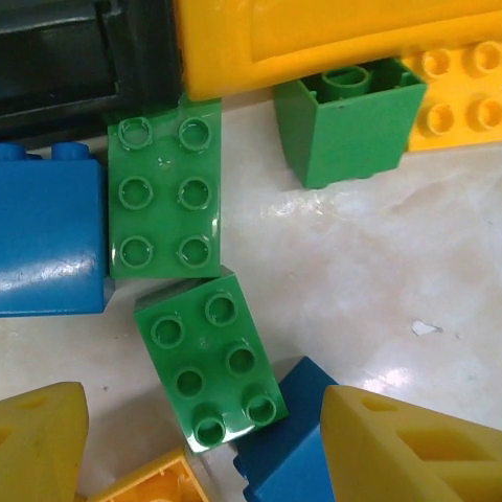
Give the along-axis distance from the fingertip plane to the blue lego seen at column 287, row 451.
A: 22 millimeters B: 89 millimeters C: 44 millimeters D: 11 millimeters

D

In the image, to point at the blue lego seen at column 287, row 451, up or down for the end effector?
A: up B: down

B

What lateral offset separates the blue lego seen at column 287, row 451 from the gripper's fingertips?
A: 23 millimeters to the right B: 23 millimeters to the left

A

find the forward offset of the skewed green lego seen at column 208, row 361 from the fingertips along the tool axis
A: 25 millimeters B: 12 millimeters C: 6 millimeters

A

Sideways, where's the skewed green lego seen at column 208, row 361 compared to the fingertips? Report lengths in millimetres.

1 millimeter to the right

